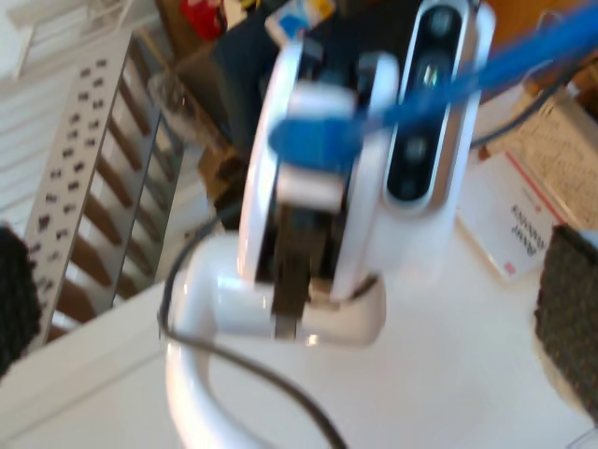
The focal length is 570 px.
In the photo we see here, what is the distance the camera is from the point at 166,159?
4.023 meters

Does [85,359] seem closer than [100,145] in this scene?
Yes

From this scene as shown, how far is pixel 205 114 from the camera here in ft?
10.670

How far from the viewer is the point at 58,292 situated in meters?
2.804

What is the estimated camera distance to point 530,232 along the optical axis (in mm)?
1487

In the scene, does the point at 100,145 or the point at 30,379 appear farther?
the point at 100,145

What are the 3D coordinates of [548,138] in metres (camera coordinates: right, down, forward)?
(0.592, -0.204, 1.396)

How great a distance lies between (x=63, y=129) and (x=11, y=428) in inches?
77.31

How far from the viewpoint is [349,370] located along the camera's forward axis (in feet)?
4.600

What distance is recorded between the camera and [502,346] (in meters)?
1.366

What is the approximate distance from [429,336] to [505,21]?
1202 millimetres

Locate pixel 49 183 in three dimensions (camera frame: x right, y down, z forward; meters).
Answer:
(-1.331, -0.201, 2.974)

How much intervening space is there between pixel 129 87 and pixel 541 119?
2.572 meters

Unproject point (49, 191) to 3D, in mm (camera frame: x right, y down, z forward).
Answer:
(-1328, -162, 2968)

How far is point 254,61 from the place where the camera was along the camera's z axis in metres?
1.899

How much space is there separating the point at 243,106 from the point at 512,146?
0.944 meters

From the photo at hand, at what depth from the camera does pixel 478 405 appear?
52.03 inches

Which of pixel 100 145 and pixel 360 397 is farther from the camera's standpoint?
pixel 100 145

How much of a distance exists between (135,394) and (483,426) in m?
0.858

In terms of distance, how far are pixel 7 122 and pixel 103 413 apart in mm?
2195

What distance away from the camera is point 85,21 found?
3.242 meters
